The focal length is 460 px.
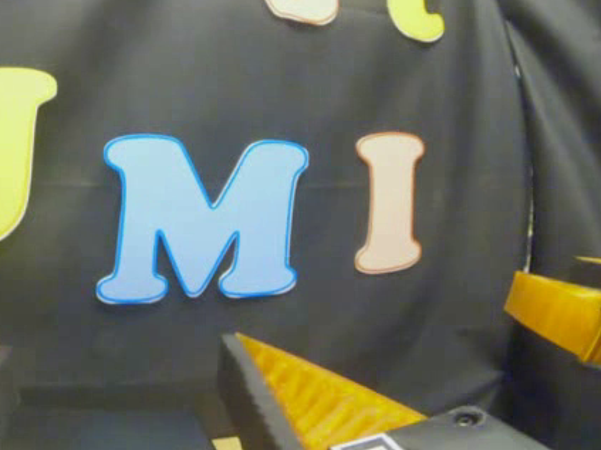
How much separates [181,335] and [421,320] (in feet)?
1.25

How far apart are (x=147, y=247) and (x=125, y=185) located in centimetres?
9.2

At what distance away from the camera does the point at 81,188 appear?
1.583 feet

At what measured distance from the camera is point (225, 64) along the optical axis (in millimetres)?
544

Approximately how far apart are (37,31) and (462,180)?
0.66 m

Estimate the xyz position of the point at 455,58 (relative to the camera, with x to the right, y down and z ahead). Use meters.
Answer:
(0.274, -0.273, 0.671)

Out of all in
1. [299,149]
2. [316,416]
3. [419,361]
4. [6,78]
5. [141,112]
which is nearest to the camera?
[316,416]

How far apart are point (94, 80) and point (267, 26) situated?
25.0cm

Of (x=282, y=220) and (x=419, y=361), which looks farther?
(x=419, y=361)

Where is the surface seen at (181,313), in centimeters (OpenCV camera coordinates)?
(-14.6, 13.2, 57.2)

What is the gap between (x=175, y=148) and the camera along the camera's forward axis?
0.52m

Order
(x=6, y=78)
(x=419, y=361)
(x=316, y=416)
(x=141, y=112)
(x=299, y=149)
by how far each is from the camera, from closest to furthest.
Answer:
(x=316, y=416)
(x=6, y=78)
(x=141, y=112)
(x=299, y=149)
(x=419, y=361)

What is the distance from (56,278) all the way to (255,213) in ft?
0.88

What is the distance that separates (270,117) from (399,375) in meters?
0.53

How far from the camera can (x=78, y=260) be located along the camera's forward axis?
49.8 centimetres

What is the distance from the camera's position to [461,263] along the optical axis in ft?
2.31

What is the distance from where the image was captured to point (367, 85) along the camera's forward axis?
640 millimetres

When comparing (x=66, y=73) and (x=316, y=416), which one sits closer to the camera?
(x=316, y=416)

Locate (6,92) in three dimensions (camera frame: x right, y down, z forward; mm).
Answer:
(-331, -169, 417)

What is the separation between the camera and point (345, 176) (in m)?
0.65

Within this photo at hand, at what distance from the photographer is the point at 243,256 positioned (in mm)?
596

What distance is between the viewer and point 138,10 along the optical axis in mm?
475

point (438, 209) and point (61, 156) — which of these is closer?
point (61, 156)
